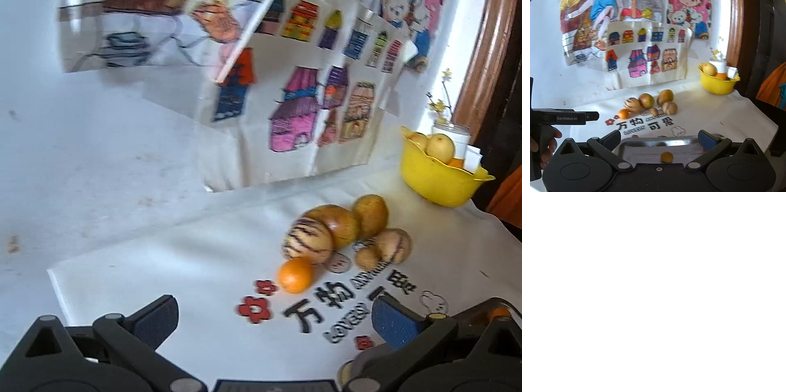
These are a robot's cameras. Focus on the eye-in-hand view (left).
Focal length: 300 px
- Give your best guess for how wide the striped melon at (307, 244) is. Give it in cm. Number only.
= 5.3
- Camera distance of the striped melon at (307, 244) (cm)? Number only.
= 30.0
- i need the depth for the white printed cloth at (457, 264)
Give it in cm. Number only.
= 40.2
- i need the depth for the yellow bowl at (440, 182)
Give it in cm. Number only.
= 50.2
